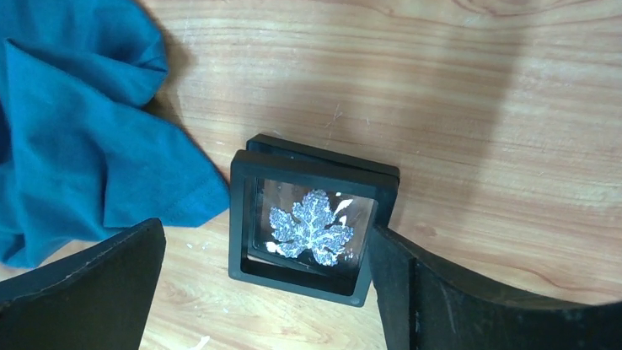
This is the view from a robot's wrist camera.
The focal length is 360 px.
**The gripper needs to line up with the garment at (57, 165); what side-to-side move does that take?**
11 centimeters to the left, roughly.

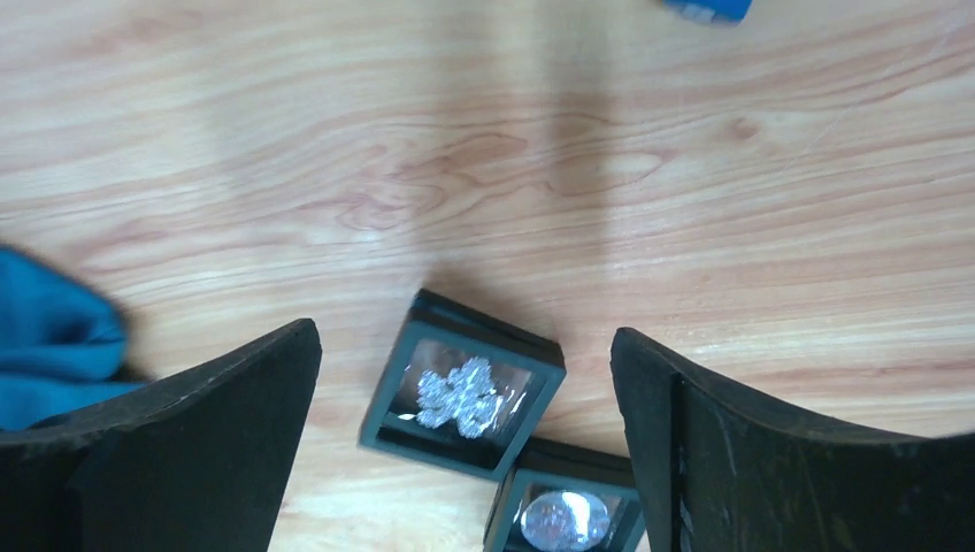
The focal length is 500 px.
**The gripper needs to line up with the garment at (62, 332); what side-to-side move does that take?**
19 centimeters to the left, roughly.

